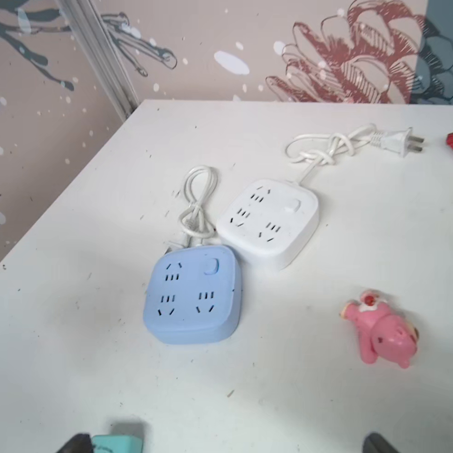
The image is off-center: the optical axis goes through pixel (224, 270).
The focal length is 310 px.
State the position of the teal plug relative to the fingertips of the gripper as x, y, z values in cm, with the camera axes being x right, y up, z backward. [-9.1, -8.9, -16.3]
